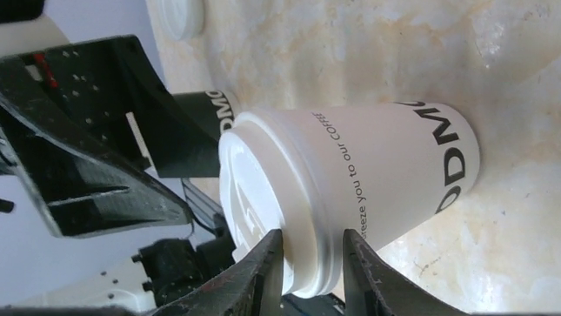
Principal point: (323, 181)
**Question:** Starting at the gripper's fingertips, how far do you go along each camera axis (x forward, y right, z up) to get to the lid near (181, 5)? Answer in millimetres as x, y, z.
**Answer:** (320, -175, 242)

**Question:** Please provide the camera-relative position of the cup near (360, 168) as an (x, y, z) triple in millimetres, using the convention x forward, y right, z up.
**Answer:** (153, 15, 5)

